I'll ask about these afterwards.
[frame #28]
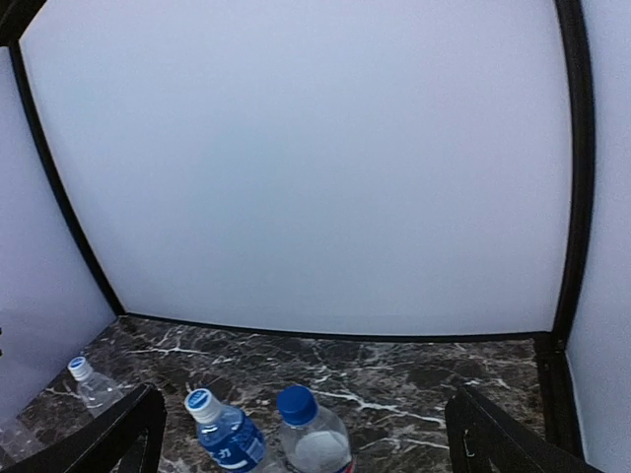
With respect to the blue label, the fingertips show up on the right side of the frame.
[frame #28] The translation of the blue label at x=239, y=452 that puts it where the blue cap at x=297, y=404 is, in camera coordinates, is 65 millimeters to the right, 101 millimeters up and 64 millimeters back.
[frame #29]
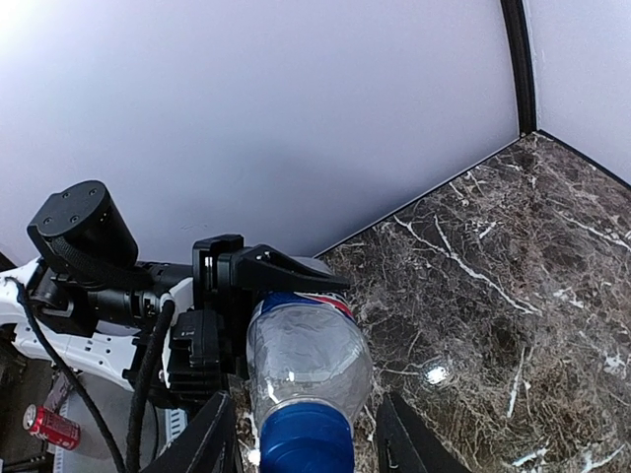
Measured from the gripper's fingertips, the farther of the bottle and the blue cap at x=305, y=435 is the bottle.
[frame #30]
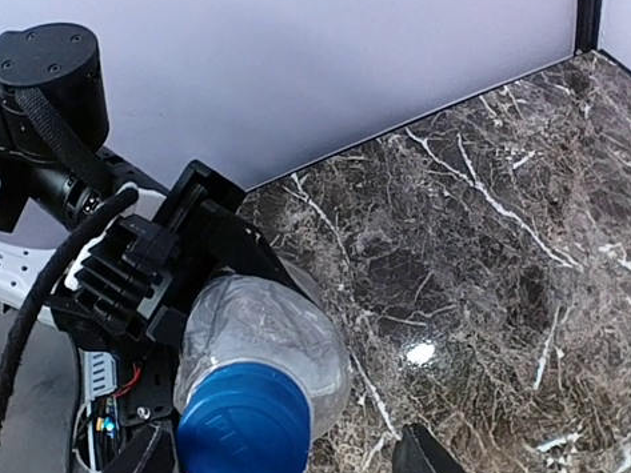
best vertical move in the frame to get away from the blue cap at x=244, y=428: down
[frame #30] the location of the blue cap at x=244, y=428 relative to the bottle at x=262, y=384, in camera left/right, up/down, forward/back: 3 millimeters to the left, 7 millimeters down and 7 millimeters back
